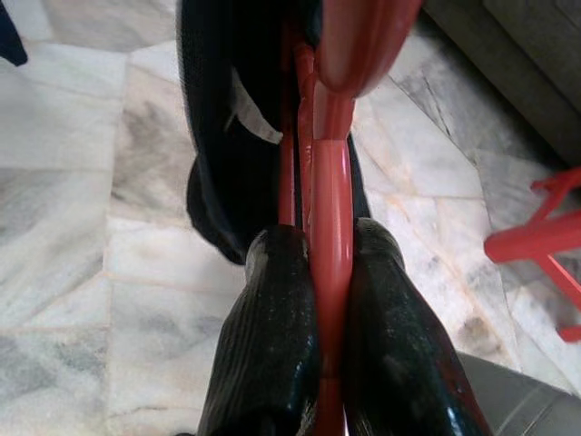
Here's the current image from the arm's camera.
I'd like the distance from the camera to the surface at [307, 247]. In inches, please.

3.1 inches.

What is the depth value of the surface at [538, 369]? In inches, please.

35.1 inches.

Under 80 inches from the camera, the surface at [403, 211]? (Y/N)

Y.

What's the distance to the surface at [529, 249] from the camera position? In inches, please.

33.7 inches.

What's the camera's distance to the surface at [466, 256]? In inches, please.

37.2 inches.

